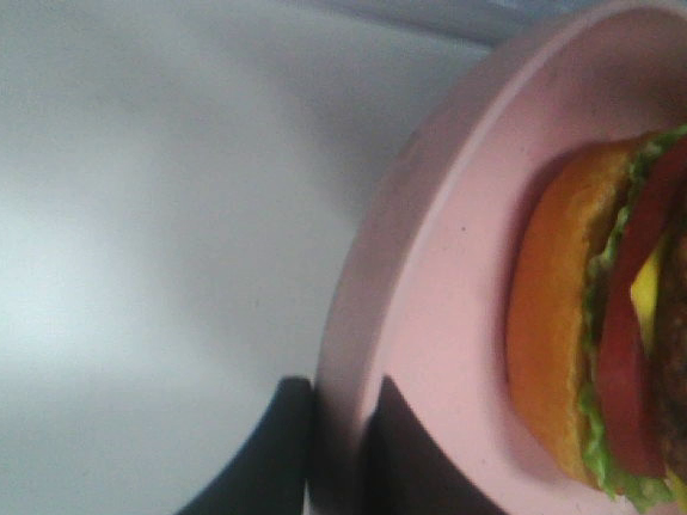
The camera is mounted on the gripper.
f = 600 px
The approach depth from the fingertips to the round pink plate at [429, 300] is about 3 cm.
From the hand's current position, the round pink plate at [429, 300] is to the right.
